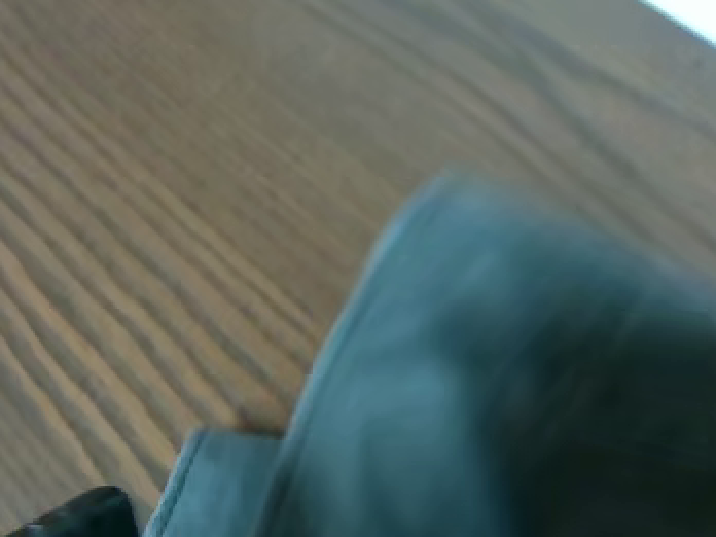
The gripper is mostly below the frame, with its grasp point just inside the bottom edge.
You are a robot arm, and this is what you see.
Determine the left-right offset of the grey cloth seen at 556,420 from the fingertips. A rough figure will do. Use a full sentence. The horizontal offset in the image from the tool tip to the grey cloth seen at 556,420 is 0.04 metres to the right.
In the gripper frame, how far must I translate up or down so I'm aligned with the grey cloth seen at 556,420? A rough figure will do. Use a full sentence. The TCP, moving up or down in the gripper frame to center on the grey cloth seen at 556,420, needs to go 0.07 metres down.
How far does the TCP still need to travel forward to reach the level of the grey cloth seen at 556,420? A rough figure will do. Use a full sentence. The approach depth from the fingertips to the grey cloth seen at 556,420 is about 0.11 metres.
